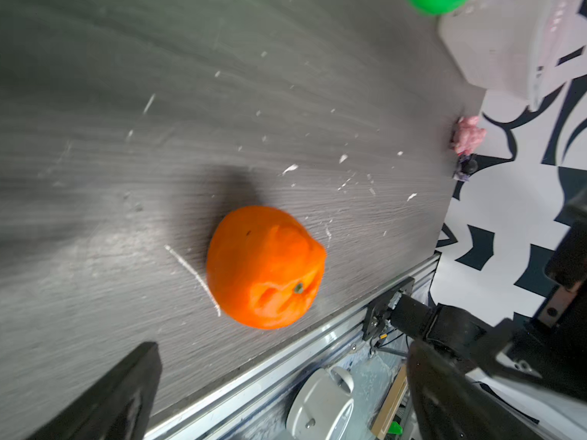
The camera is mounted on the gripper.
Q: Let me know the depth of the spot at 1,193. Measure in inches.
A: 4
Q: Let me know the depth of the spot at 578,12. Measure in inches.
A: 21
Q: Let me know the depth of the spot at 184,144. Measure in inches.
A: 6
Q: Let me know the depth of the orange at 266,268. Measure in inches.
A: 5
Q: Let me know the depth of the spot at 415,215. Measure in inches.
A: 19
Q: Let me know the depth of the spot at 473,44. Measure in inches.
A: 12
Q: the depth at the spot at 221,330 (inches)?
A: 8
